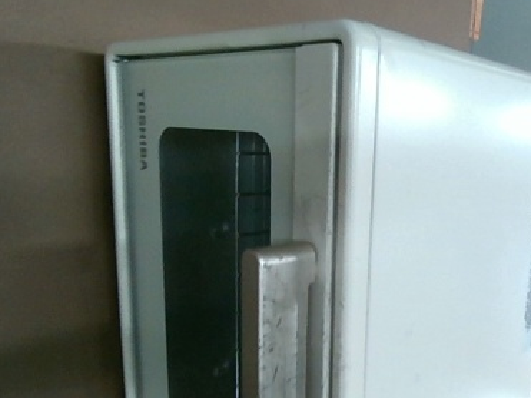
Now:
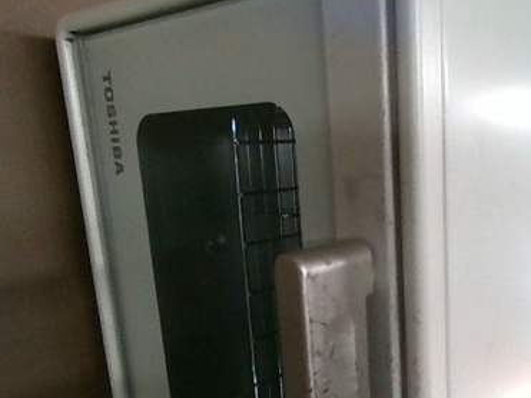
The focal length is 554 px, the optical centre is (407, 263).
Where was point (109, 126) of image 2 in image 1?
[139, 132]
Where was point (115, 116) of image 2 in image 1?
[144, 124]
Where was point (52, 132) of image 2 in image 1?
[95, 129]
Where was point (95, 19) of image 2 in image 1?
[136, 49]
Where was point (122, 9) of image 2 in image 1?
[157, 45]
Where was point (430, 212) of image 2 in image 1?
[358, 228]
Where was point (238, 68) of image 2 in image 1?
[236, 104]
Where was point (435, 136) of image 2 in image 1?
[367, 173]
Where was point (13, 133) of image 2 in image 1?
[65, 129]
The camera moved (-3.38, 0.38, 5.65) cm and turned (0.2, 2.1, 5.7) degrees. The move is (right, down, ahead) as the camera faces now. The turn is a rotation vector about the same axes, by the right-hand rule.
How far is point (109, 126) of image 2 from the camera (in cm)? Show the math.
In image 1: (139, 132)
Lens distortion: small
Corrected for the turn = (139, 132) rotated by (-0.2, -2.1, -5.7) degrees = (102, 160)
Parallax in y = 160 − 126 = 34 px
Pixels from centre = 160 − 263 = -103 px
Depth = (focal length × move down − pixels from centre × move ahead) ÷ parallax = (554 × 0.38 − (-103) × 5.65) ÷ 34 = (210.52 − (-581.95)) ÷ 34 = 792.47 ÷ 34 = 23.3 cm
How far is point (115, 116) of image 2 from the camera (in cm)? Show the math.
In image 1: (144, 124)
Lens distortion: small
Corrected for the turn = (144, 124) rotated by (-0.2, -2.1, -5.7) degrees = (106, 152)
Parallax in y = 152 − 116 = 36 px
Pixels from centre = 152 − 263 = -111 px
Depth = (focal length × move down − pixels from centre × move ahead) ÷ parallax = (554 × 0.38 − (-111) × 5.65) ÷ 36 = (210.52 − (-627.15)) ÷ 36 = 837.67 ÷ 36 = 23.3 cm
